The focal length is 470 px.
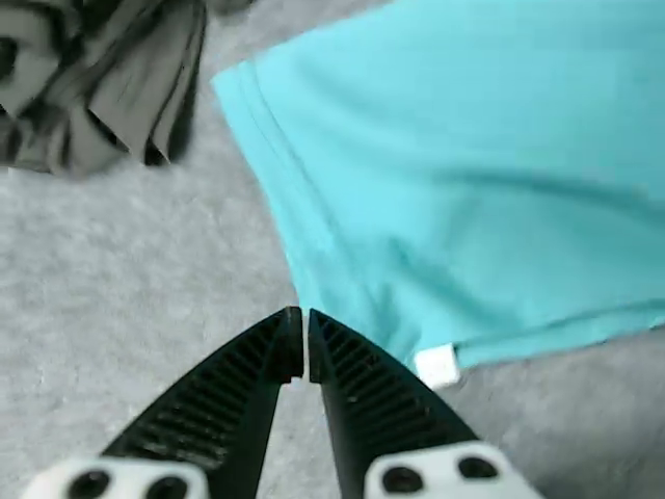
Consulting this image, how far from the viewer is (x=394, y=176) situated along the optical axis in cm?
19.3

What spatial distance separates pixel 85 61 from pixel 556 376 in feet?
0.747

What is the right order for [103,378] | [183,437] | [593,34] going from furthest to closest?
1. [103,378]
2. [593,34]
3. [183,437]

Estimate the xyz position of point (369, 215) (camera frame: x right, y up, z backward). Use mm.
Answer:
(21, 12, -197)

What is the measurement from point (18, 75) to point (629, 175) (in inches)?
9.39

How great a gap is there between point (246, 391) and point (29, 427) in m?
0.231

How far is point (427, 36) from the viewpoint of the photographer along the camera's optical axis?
0.184 meters

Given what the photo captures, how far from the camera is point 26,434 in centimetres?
26.3

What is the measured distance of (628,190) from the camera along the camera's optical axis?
17.4 cm

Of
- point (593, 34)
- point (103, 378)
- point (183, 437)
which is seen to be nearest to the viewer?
point (183, 437)

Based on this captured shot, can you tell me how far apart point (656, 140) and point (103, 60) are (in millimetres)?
215

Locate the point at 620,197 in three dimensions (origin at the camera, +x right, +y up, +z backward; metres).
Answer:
(0.111, 0.017, -0.175)

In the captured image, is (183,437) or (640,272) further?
(640,272)

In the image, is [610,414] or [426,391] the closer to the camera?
[426,391]

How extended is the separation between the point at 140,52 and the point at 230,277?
0.103m

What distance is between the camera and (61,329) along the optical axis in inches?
9.72

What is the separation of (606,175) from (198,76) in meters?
0.170

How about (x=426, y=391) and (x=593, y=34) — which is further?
(x=593, y=34)

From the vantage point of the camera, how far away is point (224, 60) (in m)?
0.206

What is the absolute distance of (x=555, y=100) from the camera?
176 millimetres

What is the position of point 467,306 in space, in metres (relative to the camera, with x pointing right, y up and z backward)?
(0.059, -0.025, -0.189)

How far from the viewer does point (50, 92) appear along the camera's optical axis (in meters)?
0.197

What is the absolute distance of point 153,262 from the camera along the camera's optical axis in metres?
0.228
